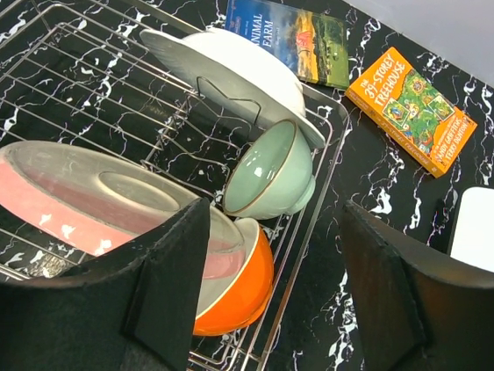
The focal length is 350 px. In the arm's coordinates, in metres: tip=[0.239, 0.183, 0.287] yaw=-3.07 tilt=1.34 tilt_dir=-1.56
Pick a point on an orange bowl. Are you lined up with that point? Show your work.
Orange bowl: at (232, 302)
Spot straight below the gripper: (234, 261)
Error right in the image ~ 0.002 m
Error up in the image ~ -0.026 m
Image right, in the arm's axes = (cos(yaw), sin(yaw)) = (cos(-3.07), sin(-3.07)) = (-0.997, -0.072)
Image up, in the arm's axes = (-sin(yaw), cos(yaw)) = (0.072, -0.997)
Move = error right * image right + error up * image up = 0.002 * (-0.997, -0.072) + (-0.026) * (0.072, -0.997) = (-0.004, 0.026) m
New position = tip + move = (0.239, 0.183) + (-0.004, 0.026) = (0.235, 0.209) m
Length of the move = sqrt((-0.004)**2 + 0.026**2) = 0.026 m
Lined up (within 0.02 m)? 0.026 >= 0.02, so no
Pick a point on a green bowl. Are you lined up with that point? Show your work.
Green bowl: at (270, 184)
Spot straight below the gripper: (234, 261)
Error right in the image ~ 0.033 m
Error up in the image ~ 0.076 m
Image right, in the arm's axes = (cos(yaw), sin(yaw)) = (cos(-3.07), sin(-3.07)) = (-0.997, -0.072)
Image up, in the arm's axes = (-sin(yaw), cos(yaw)) = (0.072, -0.997)
Move = error right * image right + error up * image up = 0.033 * (-0.997, -0.072) + 0.076 * (0.072, -0.997) = (-0.027, -0.078) m
New position = tip + move = (0.239, 0.183) + (-0.027, -0.078) = (0.212, 0.105) m
Length of the move = sqrt((-0.027)**2 + (-0.078)**2) = 0.083 m
Lined up (within 0.02 m)? 0.083 >= 0.02, so no
